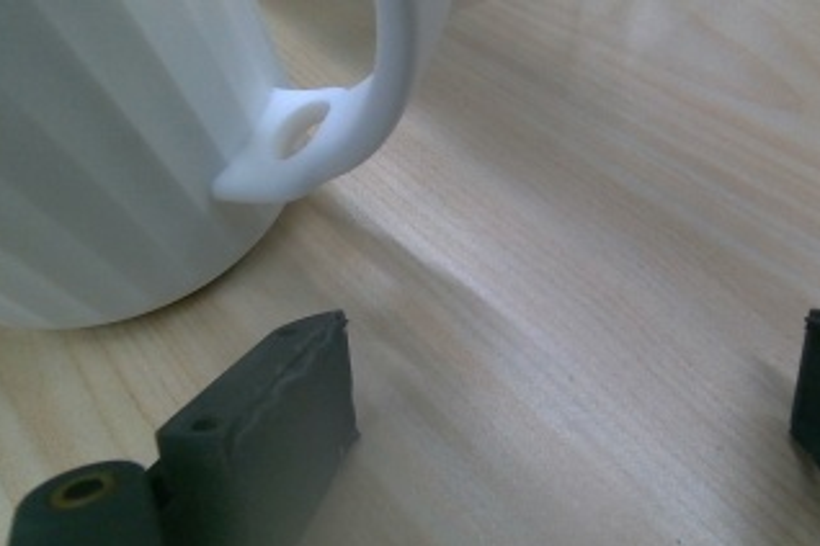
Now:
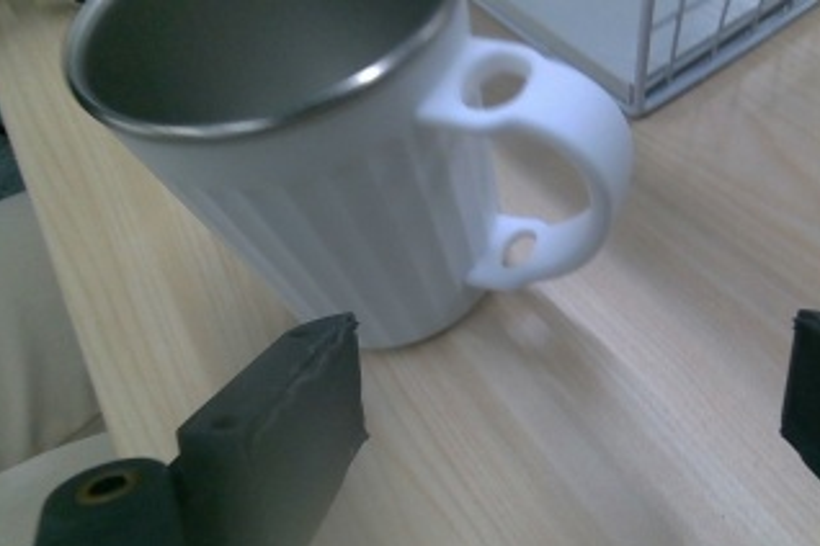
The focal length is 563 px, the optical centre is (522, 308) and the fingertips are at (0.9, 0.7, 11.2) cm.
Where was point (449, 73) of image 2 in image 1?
out of view
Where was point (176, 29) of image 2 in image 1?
out of view
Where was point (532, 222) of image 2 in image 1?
[327, 91]
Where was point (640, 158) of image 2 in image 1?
[507, 31]
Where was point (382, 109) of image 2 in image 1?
out of view
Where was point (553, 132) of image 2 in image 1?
out of view
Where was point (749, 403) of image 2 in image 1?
[697, 353]
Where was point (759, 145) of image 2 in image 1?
[668, 11]
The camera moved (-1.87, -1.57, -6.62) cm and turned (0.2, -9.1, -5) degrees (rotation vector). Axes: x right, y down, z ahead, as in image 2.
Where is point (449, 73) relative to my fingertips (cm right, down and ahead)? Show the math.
Same point in image 1: out of view, so can't triangulate
Depth by eye ≈ 11.6 cm
Right of the camera = (x - centre x) · depth / focal length = (449 - 522) · 11.6 / 563 = -1.5 cm
Down from the camera = (y - centre y) · depth / focal length = (73 - 308) · 11.6 / 563 = -4.8 cm
Offset = (right, down, depth) - fingertips = (-1.5, -4.8, 11.6) - (0.9, 0.7, 11.2) = (-2.4, -5.5, 0.4) cm
Is that point where the fingertips would close? no
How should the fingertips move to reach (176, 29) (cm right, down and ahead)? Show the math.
Same point in image 1: out of view, so can't triangulate
Depth by eye ≈ 13.3 cm
Right of the camera ≈ -8.3 cm
Down from the camera ≈ -6.7 cm
Offset = (right, down, depth) - fingertips = (-8.3, -6.7, 13.3) - (0.9, 0.7, 11.2) = (-9.2, -7.4, 2.1) cm
Is that point where the fingertips would close? no
